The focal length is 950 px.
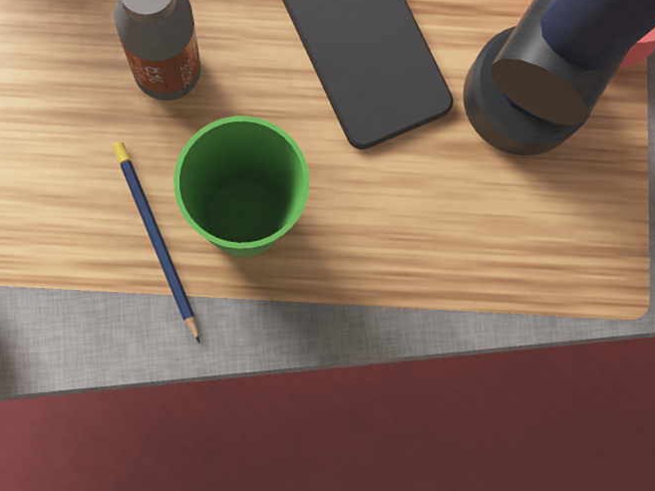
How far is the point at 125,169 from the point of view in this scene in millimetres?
606

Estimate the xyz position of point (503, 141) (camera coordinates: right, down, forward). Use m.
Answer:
(0.112, -0.066, 0.614)

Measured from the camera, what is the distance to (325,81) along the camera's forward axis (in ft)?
2.049

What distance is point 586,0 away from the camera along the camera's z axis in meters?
0.462

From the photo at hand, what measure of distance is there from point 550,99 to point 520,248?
0.119 m

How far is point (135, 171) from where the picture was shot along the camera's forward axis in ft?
1.998

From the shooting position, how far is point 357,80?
62.6cm

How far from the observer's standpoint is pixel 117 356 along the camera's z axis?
594 mm

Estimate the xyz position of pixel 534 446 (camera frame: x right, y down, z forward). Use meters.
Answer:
(0.281, 0.274, 1.312)

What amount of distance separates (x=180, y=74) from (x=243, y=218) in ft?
0.324

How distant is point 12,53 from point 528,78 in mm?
332

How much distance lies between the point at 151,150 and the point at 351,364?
18.9 centimetres

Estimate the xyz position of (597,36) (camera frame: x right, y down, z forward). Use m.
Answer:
(0.132, -0.103, 0.475)

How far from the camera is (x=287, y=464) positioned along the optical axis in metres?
1.282

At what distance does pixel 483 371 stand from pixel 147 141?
2.677ft

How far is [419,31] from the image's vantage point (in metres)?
0.635

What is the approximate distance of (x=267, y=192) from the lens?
614 millimetres
